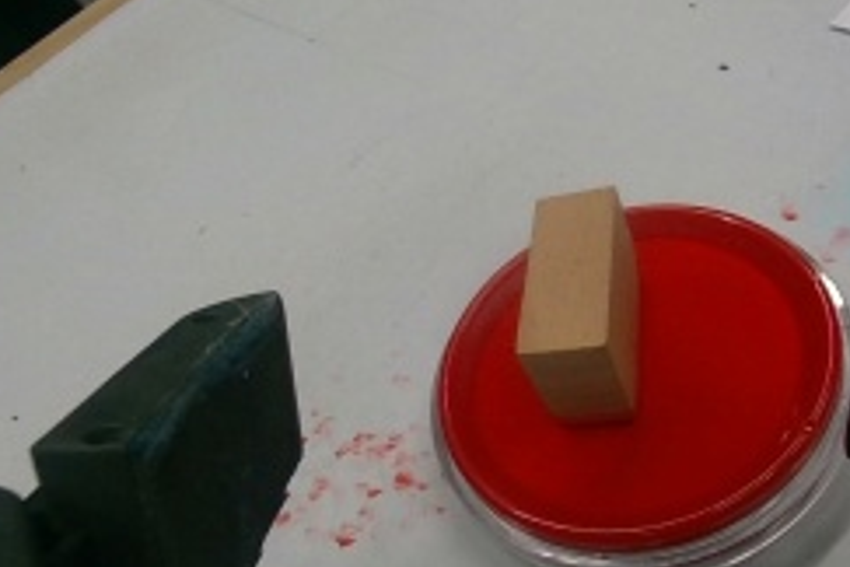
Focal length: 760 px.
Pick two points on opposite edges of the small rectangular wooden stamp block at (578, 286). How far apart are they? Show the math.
Actual size: about 4.0 cm
Endpoints: (578, 194), (578, 421)
Size in the image = 421 - 194 = 227 px
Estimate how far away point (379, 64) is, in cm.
26.0
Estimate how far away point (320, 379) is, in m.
0.185
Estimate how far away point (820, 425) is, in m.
0.123
